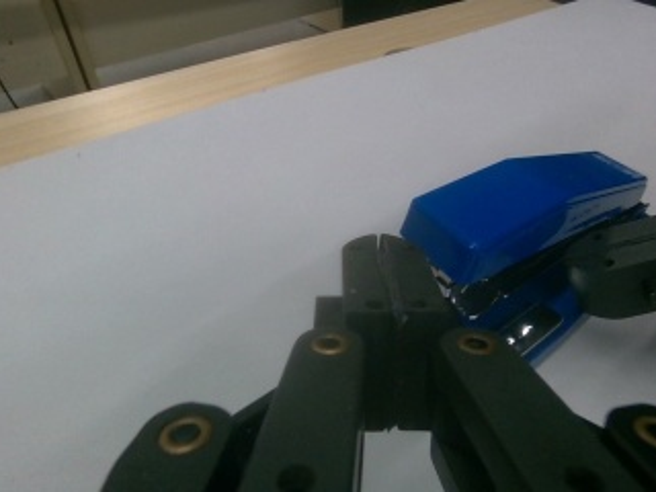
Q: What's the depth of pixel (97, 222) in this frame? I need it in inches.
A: Looks like 7 in.
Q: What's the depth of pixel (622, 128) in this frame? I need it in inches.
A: Looks like 10 in.
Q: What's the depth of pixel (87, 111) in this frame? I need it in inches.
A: Looks like 11 in.
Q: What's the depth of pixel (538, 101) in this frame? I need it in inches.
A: Looks like 11 in.
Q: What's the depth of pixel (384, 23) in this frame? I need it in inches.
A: Looks like 16 in.
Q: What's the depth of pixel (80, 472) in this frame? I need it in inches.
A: Looks like 5 in.
